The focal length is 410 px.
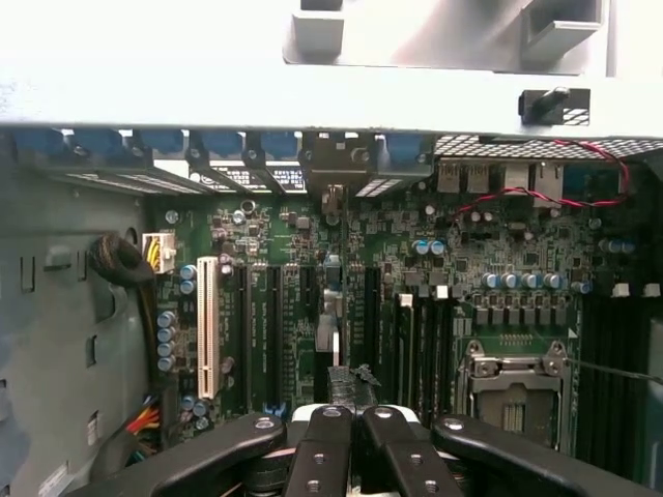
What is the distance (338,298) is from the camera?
0.602 feet

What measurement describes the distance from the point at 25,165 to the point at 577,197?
293mm

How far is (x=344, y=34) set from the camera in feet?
0.864

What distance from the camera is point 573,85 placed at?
0.358 feet

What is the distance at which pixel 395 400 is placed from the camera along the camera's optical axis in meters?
0.260

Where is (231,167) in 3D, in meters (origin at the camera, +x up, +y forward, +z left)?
(0.033, 0.155, 0.038)

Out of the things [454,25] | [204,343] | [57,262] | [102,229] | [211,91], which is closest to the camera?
[211,91]

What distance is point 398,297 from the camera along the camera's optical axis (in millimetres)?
260

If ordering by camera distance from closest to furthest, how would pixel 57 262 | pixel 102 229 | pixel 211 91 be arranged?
pixel 211 91
pixel 57 262
pixel 102 229

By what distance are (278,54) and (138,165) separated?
0.157 metres

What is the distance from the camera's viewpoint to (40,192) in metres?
0.159

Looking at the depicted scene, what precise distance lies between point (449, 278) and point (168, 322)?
17.8 cm

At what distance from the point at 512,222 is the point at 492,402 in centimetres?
11.8

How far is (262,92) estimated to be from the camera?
4.12 inches

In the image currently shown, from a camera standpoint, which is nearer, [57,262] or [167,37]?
[57,262]

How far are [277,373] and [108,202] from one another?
13.9 cm

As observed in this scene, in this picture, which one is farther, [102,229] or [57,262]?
[102,229]

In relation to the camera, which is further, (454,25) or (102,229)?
(454,25)

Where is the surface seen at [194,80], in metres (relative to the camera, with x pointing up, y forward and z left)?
(0.044, 0.104, 0.035)

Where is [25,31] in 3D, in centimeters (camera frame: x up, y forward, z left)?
(13.9, 25.2, 19.1)

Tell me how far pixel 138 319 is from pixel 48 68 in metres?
0.175

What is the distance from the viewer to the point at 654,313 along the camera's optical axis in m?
0.266

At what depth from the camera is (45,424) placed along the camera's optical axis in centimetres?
16.5
